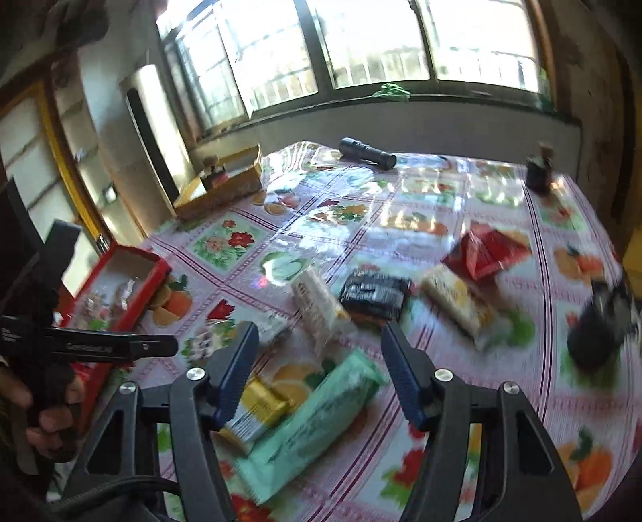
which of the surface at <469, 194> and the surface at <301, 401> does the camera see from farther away Looks like the surface at <469, 194>.
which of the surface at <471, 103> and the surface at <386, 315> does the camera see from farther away Looks like the surface at <471, 103>.
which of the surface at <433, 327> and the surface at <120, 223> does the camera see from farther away Looks like the surface at <120, 223>.
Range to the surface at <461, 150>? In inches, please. It's 36.2 in away.
